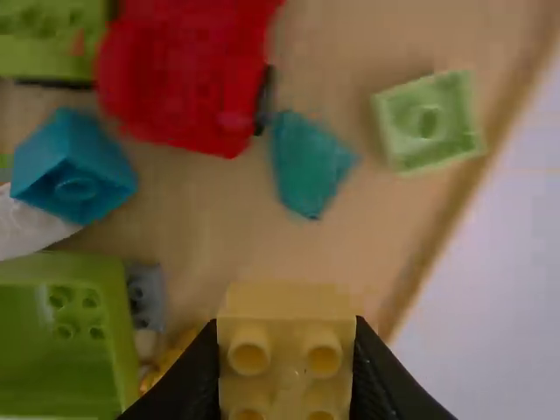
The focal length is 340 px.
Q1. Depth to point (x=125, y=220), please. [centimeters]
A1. about 16.3 cm

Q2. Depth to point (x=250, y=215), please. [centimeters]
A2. about 15.7 cm

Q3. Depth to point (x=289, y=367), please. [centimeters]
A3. about 8.0 cm

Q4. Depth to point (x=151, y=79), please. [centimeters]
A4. about 11.6 cm

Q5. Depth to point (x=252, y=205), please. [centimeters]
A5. about 15.6 cm

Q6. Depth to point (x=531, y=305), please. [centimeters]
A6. about 16.4 cm

